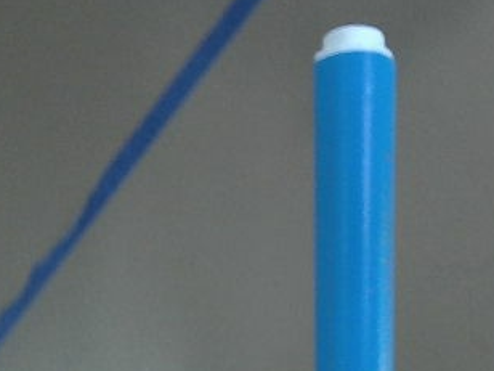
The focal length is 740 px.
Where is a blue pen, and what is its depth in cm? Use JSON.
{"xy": [353, 61], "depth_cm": 12.7}
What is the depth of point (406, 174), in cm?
35.9
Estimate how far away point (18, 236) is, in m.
0.357
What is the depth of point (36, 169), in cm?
34.7
